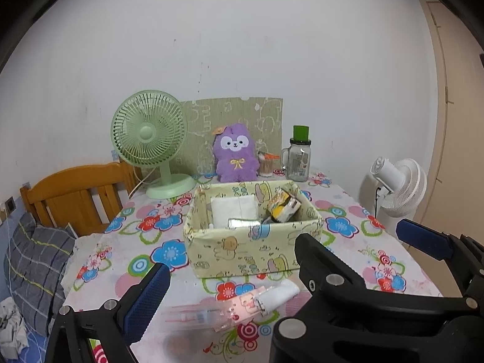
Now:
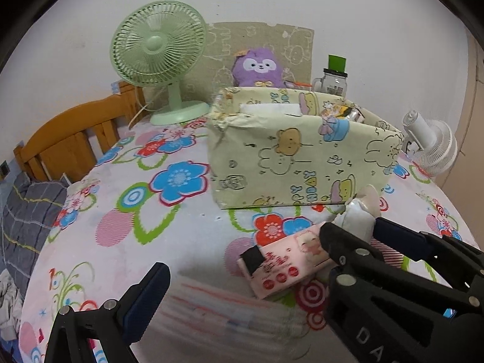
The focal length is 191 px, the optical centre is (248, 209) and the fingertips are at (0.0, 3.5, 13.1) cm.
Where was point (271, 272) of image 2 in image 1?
[223, 317]
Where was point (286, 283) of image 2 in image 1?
[231, 323]
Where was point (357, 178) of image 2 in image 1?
[287, 255]
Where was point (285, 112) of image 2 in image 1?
[242, 203]
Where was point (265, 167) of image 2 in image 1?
[218, 257]
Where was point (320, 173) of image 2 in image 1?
[256, 257]
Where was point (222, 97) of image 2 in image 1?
[195, 199]
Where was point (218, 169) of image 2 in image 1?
[191, 258]
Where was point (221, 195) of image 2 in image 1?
[196, 271]
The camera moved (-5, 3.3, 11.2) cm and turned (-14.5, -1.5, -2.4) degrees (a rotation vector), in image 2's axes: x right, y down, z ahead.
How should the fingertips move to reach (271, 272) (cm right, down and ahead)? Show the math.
Match in image 1: (223, 317)
Lens distortion: too large to triangulate
Depth ≈ 14.1 cm
Right of the camera ≈ 1.8 cm
Down from the camera ≈ 4.8 cm
Offset = (right, down, depth) - fingertips = (1.8, 4.8, 14.1) - (0.0, 3.5, 13.1) = (1.8, 1.3, 1.0) cm
If I closed now, would that point be between the fingertips? maybe
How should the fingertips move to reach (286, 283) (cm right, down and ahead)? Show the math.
Match in image 1: (231, 323)
Lens distortion: too large to triangulate
Depth ≈ 13.5 cm
Right of the camera ≈ 2.9 cm
Down from the camera ≈ 5.5 cm
Offset = (right, down, depth) - fingertips = (2.9, 5.5, 13.5) - (0.0, 3.5, 13.1) = (2.9, 2.0, 0.4) cm
If I closed now, would that point be between the fingertips? no
